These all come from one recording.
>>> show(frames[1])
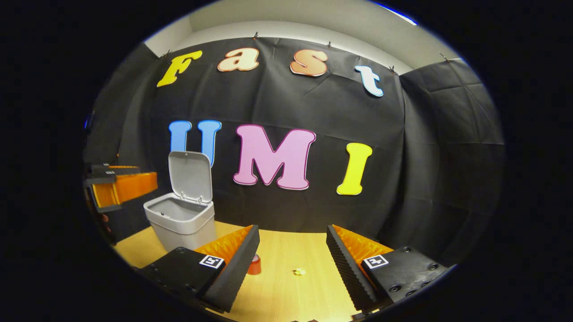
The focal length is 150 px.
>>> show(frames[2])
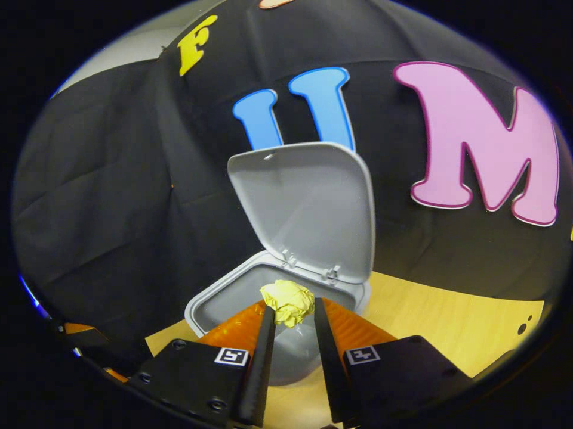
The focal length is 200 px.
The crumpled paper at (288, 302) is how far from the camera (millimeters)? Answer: 125 mm
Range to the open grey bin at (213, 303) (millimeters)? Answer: 230 mm
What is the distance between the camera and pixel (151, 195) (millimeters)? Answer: 568 mm
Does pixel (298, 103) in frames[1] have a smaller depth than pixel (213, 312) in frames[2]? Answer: no
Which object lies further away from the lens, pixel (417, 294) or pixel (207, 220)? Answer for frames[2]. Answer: pixel (207, 220)
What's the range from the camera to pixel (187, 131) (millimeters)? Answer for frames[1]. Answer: 557 mm
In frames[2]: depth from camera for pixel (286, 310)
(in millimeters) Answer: 121 mm
